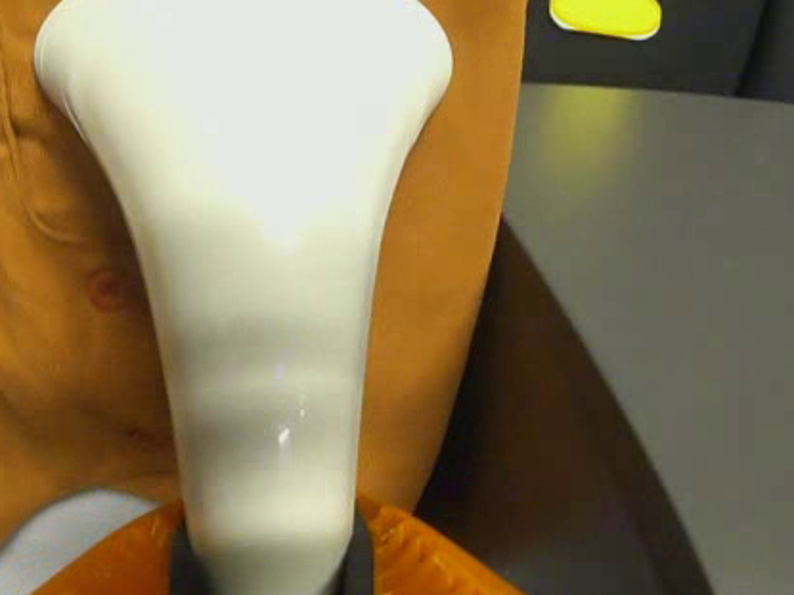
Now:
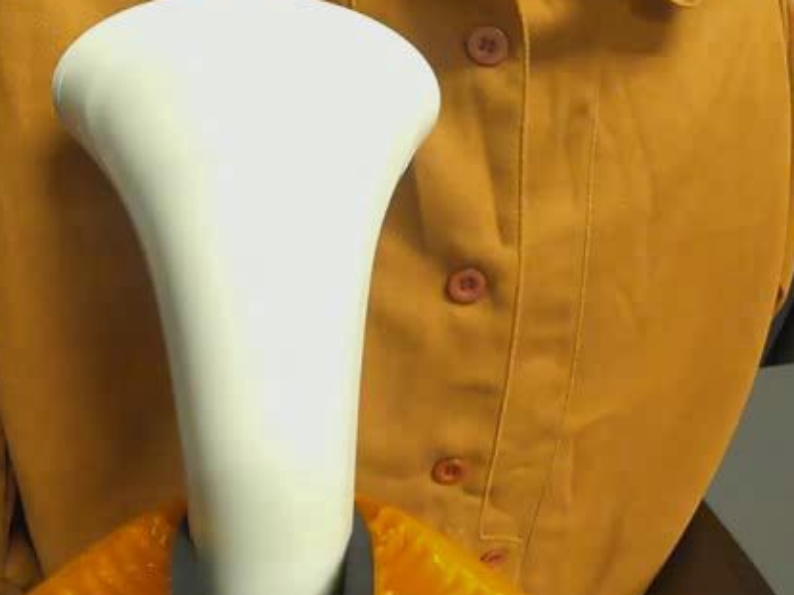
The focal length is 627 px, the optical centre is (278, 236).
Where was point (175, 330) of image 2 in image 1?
moved
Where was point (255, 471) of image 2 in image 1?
moved
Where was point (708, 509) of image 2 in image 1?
[513, 237]
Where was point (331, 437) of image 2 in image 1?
moved
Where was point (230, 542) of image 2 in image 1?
moved
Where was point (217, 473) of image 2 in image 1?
moved
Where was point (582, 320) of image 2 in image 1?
out of view
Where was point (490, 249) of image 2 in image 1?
out of view
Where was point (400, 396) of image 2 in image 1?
out of view
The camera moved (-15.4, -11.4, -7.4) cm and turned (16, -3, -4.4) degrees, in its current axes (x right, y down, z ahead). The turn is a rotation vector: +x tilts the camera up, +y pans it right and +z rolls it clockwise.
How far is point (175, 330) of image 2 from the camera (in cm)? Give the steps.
Same point in image 1: it moved, so can't triangulate
Depth by eye ≈ 11.6 cm
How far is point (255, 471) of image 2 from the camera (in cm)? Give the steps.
Same point in image 1: it moved, so can't triangulate
Depth by eye ≈ 10.6 cm
